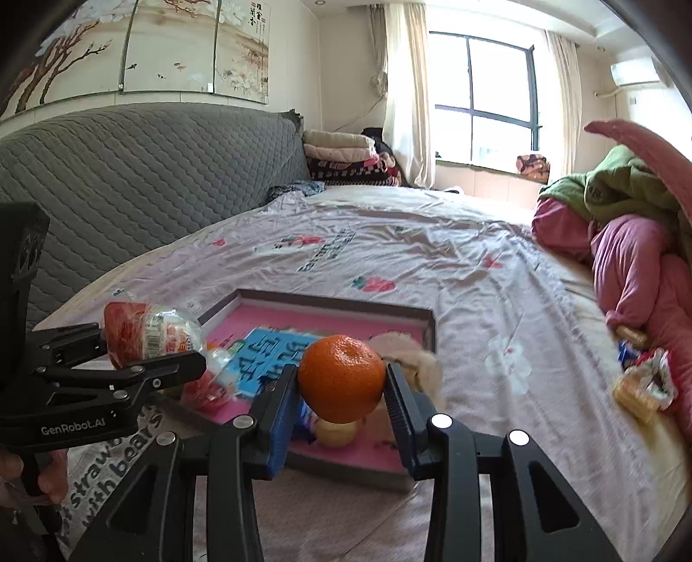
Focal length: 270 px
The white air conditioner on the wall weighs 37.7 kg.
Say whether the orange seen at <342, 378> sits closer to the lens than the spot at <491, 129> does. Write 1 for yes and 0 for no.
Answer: 1
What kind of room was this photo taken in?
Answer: It was taken in a bedroom.
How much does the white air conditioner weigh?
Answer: The white air conditioner weighs 37.7 kg.
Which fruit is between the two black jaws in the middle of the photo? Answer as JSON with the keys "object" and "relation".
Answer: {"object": "orange", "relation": "between the two black jaws"}
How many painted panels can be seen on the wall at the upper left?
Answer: Three painted panels can be seen.
